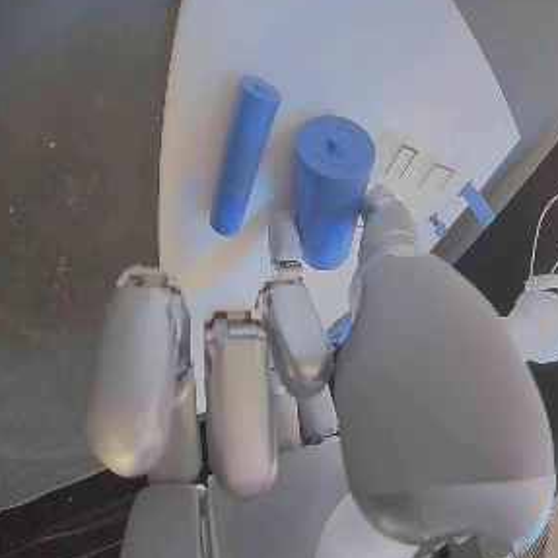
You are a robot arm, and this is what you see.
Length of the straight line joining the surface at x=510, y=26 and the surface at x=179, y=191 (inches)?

8.4 in

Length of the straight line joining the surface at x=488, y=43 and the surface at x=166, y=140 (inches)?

7.3 in

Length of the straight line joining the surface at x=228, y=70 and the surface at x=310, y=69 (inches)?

1.2 in

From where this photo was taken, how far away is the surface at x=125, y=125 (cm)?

7.9 cm

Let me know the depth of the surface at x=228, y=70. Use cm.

7.7 cm

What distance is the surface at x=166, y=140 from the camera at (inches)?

3.4 in

